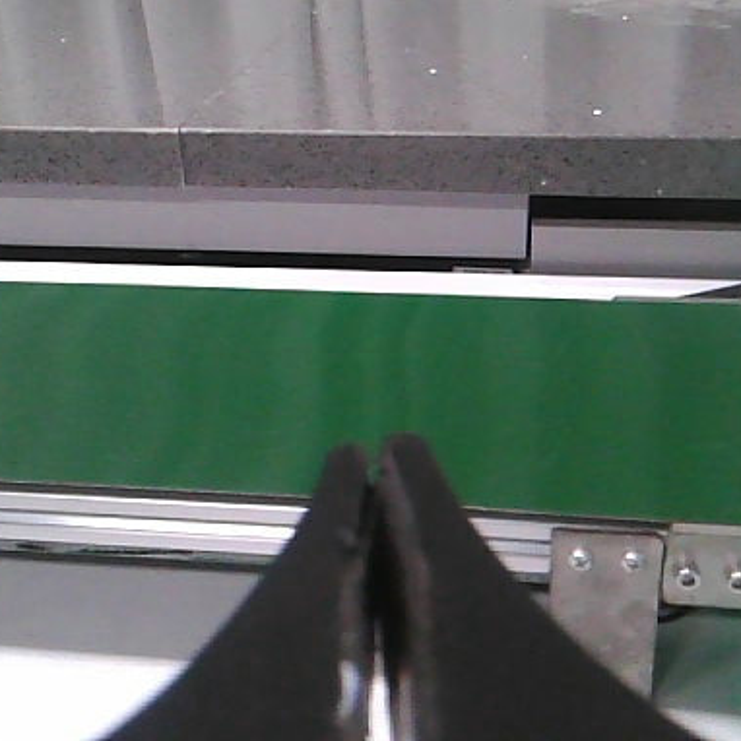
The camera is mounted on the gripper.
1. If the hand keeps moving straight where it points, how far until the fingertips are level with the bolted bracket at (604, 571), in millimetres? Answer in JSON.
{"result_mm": 144}
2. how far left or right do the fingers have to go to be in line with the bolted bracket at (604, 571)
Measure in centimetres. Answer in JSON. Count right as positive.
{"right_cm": 7.1}
